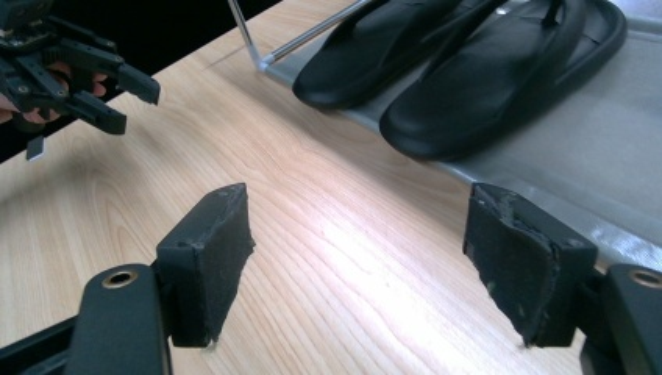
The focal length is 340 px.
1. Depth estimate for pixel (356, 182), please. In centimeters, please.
28.8 centimeters.
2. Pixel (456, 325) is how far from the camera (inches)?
7.9 inches.
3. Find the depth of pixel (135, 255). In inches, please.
11.5 inches.
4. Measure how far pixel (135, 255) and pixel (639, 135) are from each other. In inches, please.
16.2 inches.
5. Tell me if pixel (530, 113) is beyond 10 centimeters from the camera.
Yes.
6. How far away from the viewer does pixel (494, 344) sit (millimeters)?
189 millimeters.
